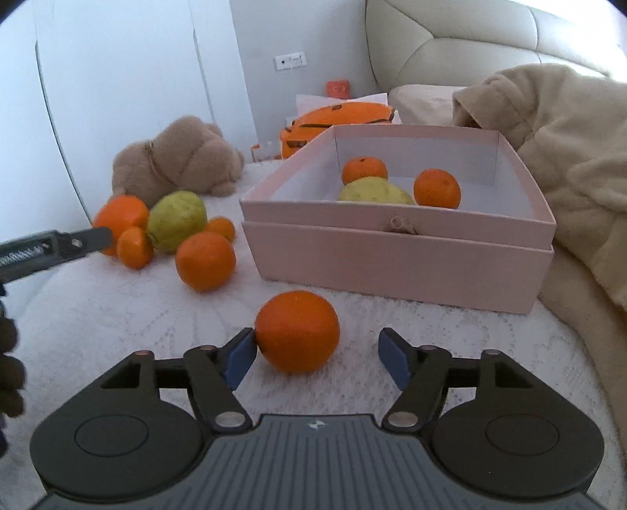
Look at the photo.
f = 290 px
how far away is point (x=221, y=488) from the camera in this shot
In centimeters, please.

Roughly 3.6 cm

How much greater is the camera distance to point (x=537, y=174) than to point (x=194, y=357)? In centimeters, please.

Roughly 11.0 cm

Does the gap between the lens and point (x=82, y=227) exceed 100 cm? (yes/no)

No

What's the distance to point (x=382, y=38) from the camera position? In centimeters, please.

Roughly 107.8 cm

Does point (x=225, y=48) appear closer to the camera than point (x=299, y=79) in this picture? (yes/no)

Yes

